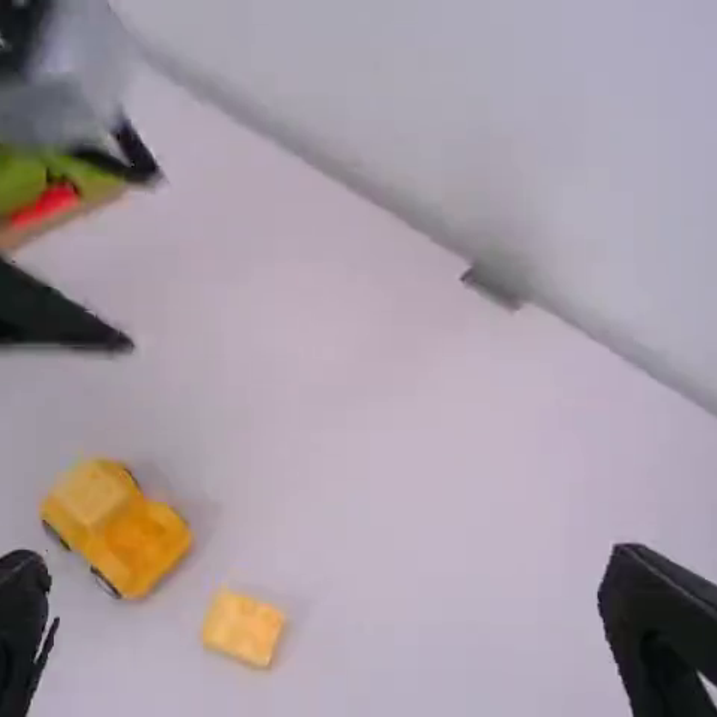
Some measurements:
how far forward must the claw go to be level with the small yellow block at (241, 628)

Roughly 17.3 centimetres.

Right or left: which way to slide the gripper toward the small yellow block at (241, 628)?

Left, that's it.

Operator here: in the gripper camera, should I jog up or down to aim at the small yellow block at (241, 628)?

Go down.

